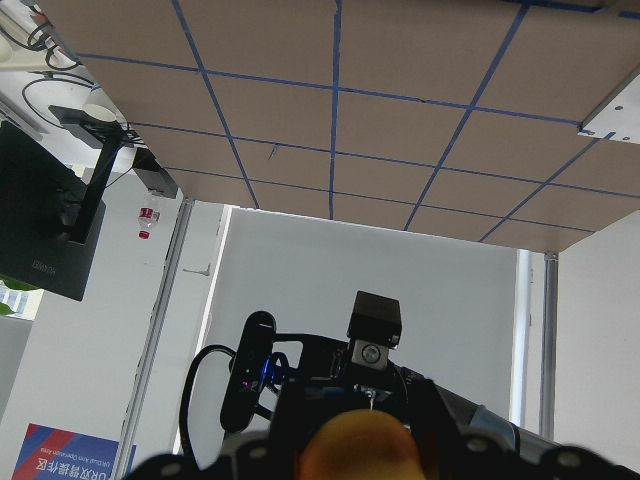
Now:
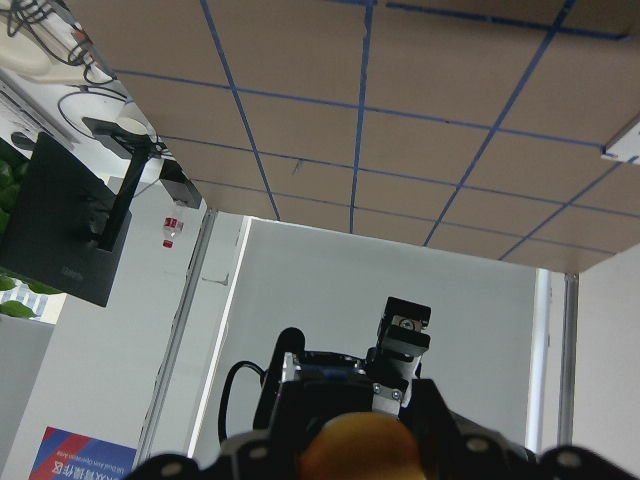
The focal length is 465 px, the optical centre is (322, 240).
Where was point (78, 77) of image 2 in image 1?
[41, 63]
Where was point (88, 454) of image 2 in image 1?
[72, 449]
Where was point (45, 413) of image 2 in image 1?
[27, 410]
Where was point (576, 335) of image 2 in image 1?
[556, 314]
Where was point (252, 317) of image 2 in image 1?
[235, 306]
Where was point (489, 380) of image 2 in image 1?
[472, 361]
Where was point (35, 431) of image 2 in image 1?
[17, 429]
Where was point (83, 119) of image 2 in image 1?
[50, 108]
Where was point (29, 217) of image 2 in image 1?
out of view
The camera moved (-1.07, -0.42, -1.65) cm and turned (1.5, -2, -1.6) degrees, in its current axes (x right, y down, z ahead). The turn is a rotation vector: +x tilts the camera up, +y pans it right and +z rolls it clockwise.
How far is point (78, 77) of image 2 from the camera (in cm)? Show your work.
In image 1: (41, 63)
Lens distortion: small
With the camera's turn undone = (41, 63) rotated by (-1.5, 2, 1.6) degrees = (70, 73)
Disparity in x = 70 − 78 = -8 px, too small to triangulate
Depth by eye ≈ 100.7 cm
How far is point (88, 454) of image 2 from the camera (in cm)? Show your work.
In image 1: (72, 449)
Lens distortion: small
With the camera's turn undone = (72, 449) rotated by (-1.5, 2, 1.6) degrees = (84, 453)
Disparity in x = 84 − 88 = -4 px, too small to triangulate
Depth by eye ≈ 229.2 cm
